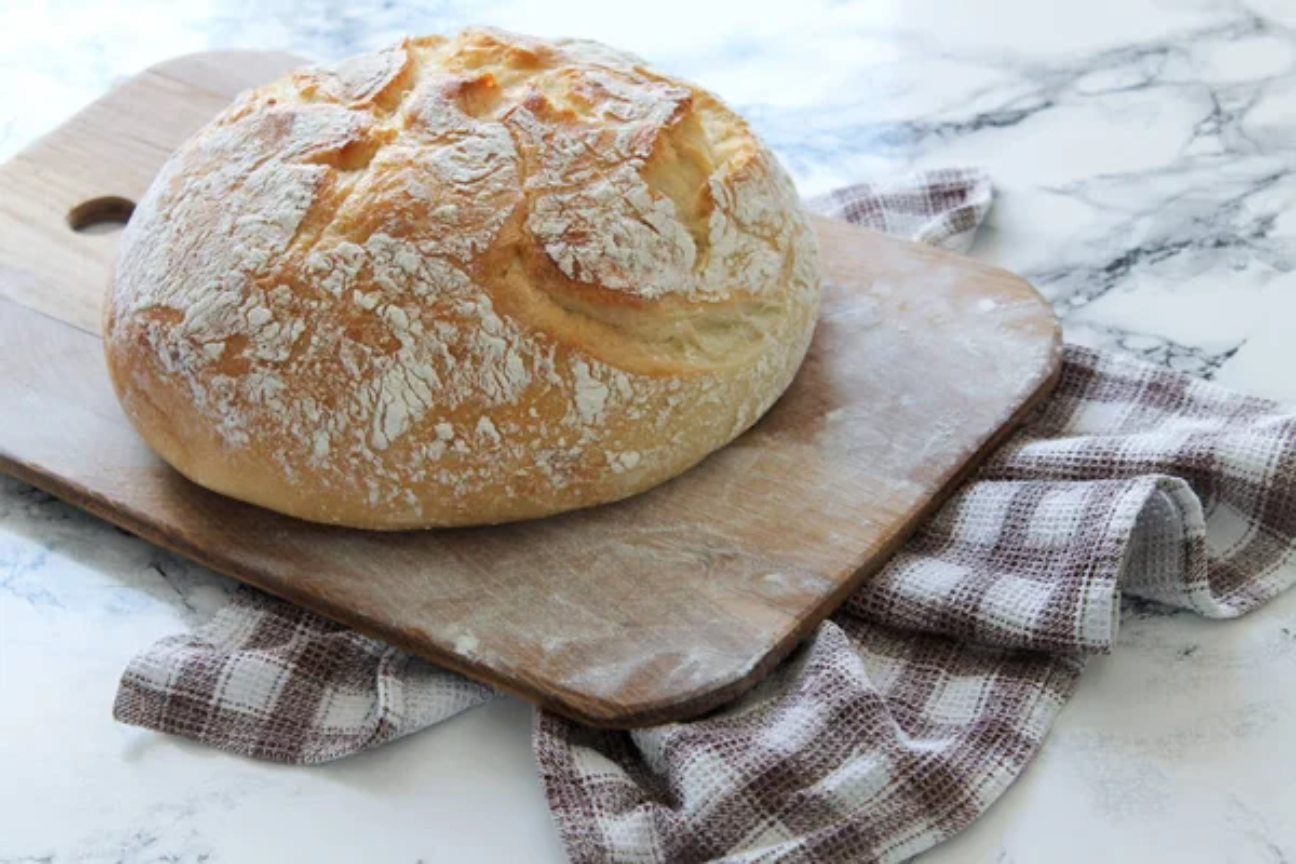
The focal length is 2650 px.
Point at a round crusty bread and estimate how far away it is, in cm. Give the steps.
Pixel: (463, 284)
Opposite edges: (106, 329), (813, 245)
Apparent size = √((813 − 106)² + (329 − 245)²) = 712 px
Actual size ≈ 22.0 cm
Distance from the camera = focal length × actual size / apparent size = 2650 × 22.0 / 712 = 81.9 cm
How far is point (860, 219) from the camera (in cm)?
99.0
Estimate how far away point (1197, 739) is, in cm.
76.5
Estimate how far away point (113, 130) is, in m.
1.023
